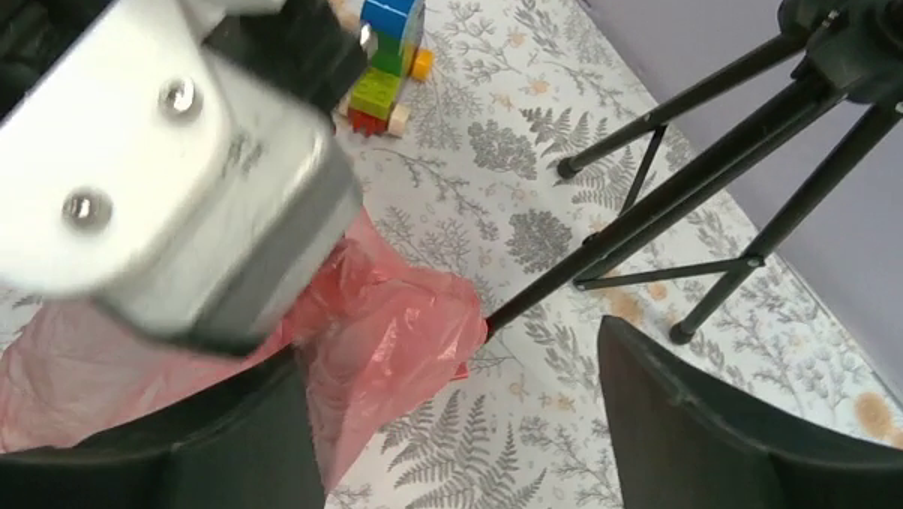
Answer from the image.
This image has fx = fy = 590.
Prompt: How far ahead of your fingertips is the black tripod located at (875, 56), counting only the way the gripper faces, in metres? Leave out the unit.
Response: 0.117

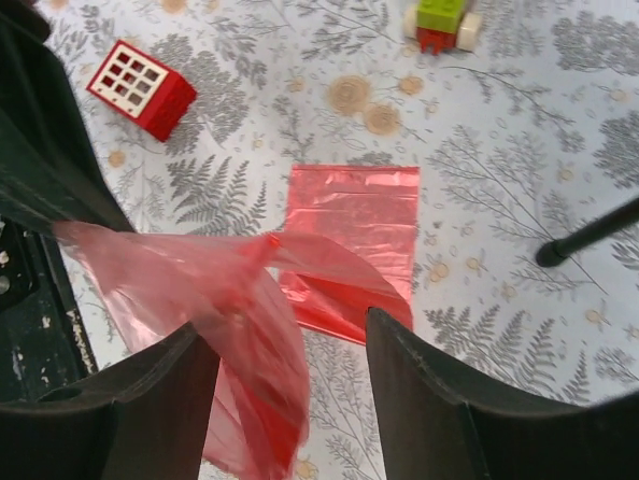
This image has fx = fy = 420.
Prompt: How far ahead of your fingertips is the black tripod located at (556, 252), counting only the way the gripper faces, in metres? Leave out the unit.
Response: 0.112

